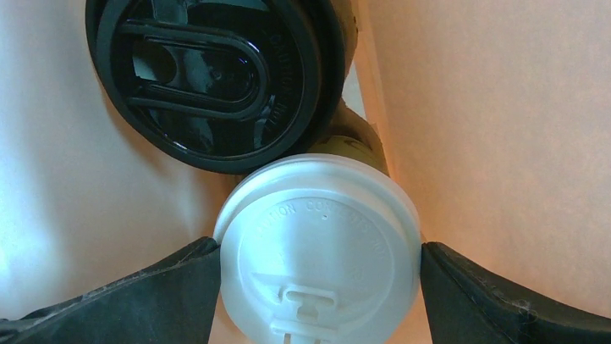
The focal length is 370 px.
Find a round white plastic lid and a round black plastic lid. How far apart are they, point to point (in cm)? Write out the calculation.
Round white plastic lid: pixel (316, 233), depth: about 13.1 cm
Round black plastic lid: pixel (209, 63), depth: about 12.8 cm
Gap in the image plane: about 7.0 cm
Depth gap = 13.1 - 12.8 = 0.3 cm
Total distance = sqrt(gap in the image plane^2 + depth gap^2) = sqrt(7.0^2 + 0.3^2) = 7.0 cm
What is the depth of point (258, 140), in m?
0.140
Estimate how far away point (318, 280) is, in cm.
13.7
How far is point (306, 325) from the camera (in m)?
0.142
